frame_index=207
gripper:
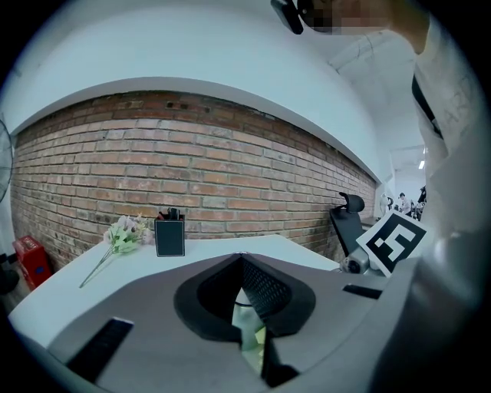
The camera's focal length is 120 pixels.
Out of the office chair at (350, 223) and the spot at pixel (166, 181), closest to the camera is the spot at pixel (166, 181).
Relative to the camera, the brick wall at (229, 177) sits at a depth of 58.3 centimeters.
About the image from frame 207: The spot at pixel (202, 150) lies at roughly 52.8 centimeters from the camera.
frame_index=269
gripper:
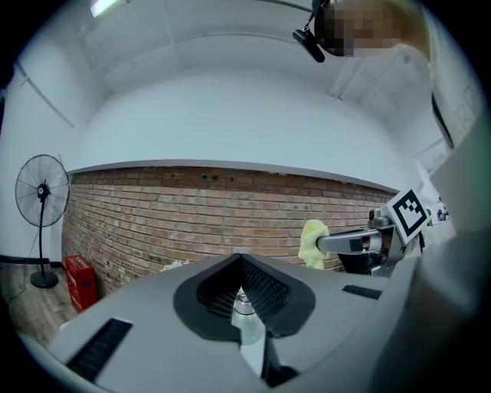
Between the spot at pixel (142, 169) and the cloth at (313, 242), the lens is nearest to the cloth at (313, 242).
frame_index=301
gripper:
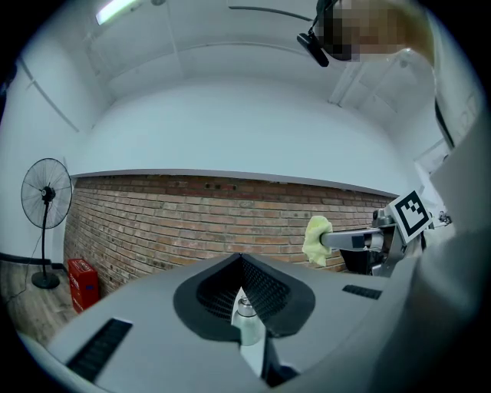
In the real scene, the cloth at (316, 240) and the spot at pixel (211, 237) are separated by 67.9 centimeters, point to point.
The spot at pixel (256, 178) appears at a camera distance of 82.6 centimeters.
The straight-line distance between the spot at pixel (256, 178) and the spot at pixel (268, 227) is 36.0 centimeters.
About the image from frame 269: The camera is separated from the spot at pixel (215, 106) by 83.2 centimeters.
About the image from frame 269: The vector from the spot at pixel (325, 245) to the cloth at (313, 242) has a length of 2.2 centimeters.
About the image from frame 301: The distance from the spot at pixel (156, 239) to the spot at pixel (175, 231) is 16.6 centimeters.
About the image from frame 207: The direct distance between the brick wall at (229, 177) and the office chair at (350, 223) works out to 85.8 centimeters.
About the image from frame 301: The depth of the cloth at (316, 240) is 19.4 centimeters.
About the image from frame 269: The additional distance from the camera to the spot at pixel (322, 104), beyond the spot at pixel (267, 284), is 95.3 centimeters.
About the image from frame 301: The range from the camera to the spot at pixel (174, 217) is 76.0 centimeters.
